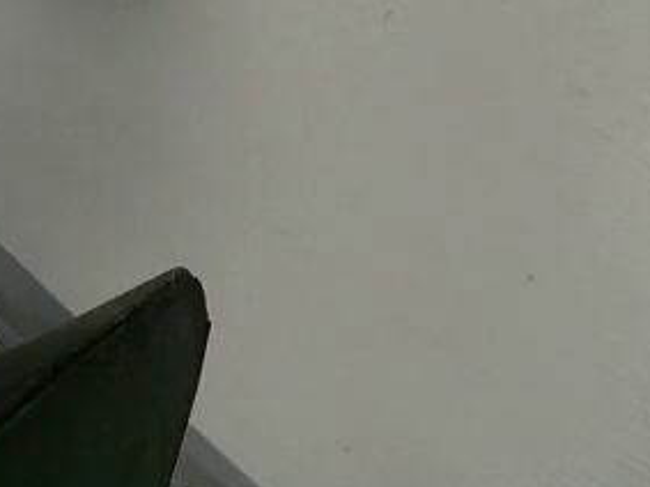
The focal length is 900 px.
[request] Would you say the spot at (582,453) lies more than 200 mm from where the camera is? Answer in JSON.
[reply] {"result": true}
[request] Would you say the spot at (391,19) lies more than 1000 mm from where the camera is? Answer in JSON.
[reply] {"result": false}
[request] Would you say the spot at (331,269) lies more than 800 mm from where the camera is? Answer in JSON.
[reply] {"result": false}
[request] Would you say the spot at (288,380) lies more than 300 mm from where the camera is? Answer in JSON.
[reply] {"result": true}
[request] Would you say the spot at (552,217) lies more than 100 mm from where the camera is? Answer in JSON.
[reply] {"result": true}
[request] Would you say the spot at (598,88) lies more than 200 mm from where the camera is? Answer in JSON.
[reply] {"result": true}
